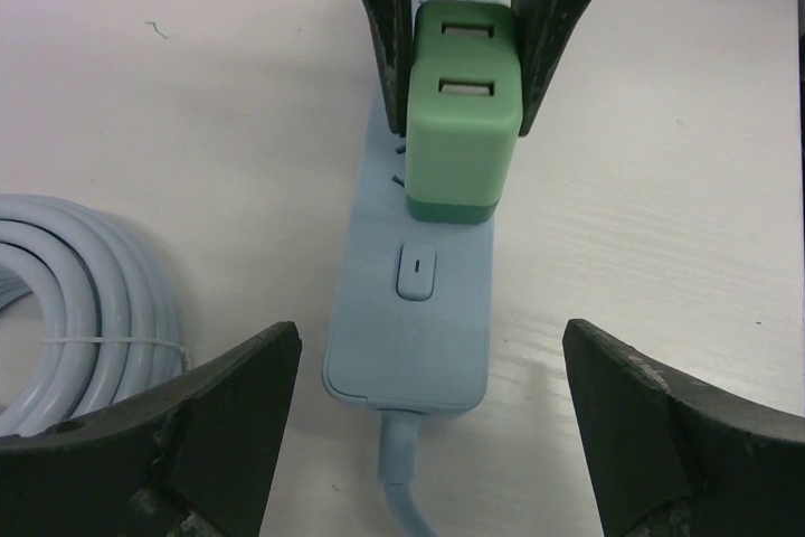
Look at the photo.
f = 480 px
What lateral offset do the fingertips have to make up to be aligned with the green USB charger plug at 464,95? The lateral move that lines the hand up with the green USB charger plug at 464,95 is 0.008 m right.
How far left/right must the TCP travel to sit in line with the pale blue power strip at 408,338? The lateral move that lines the hand up with the pale blue power strip at 408,338 is 0.006 m left.
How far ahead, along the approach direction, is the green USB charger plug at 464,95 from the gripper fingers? The remaining forward travel before the fingers are even with the green USB charger plug at 464,95 is 0.017 m.
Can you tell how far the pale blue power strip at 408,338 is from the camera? The pale blue power strip at 408,338 lies at roughly 0.132 m from the camera.
